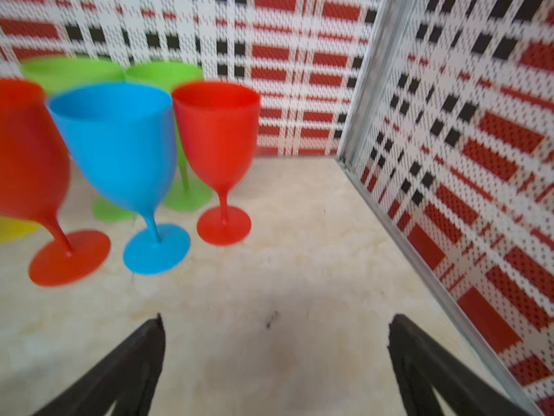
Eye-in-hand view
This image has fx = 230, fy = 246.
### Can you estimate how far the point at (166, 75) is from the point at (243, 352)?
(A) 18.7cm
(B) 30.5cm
(B)

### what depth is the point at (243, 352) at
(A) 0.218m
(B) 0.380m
(A)

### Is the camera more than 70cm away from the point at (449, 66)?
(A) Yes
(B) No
(B)

